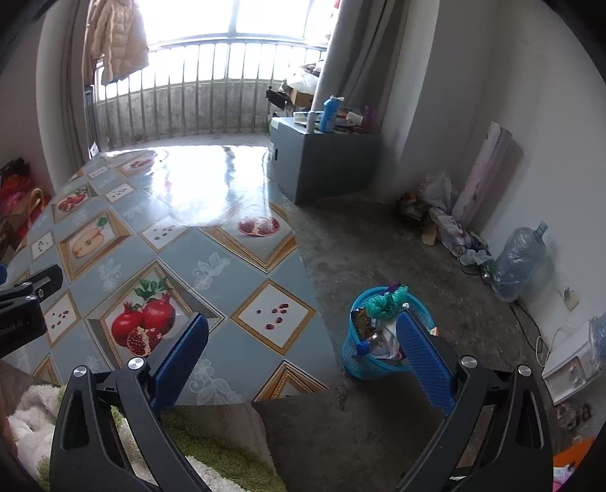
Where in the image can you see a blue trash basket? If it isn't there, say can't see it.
(363, 363)
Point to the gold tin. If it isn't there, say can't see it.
can't see it
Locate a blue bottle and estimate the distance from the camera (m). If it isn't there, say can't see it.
(328, 113), 0.987 metres
